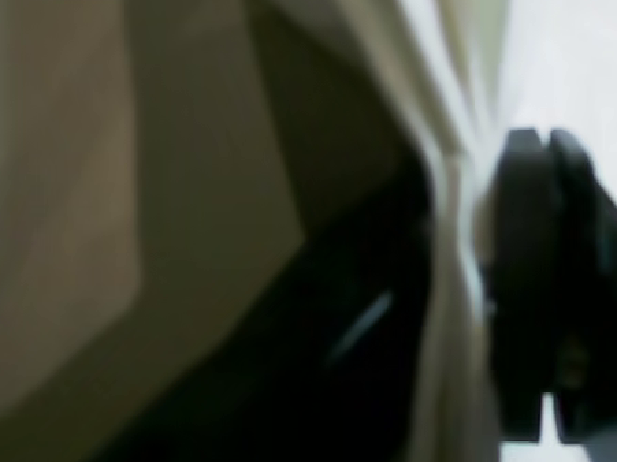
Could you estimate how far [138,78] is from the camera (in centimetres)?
12.7

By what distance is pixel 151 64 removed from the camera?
0.13 meters

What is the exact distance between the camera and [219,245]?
0.417ft

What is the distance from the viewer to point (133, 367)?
0.395 ft

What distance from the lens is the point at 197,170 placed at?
0.13m

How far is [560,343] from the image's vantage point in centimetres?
9.4

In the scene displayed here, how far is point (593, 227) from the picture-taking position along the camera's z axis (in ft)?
0.30

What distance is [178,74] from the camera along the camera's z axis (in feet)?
0.42
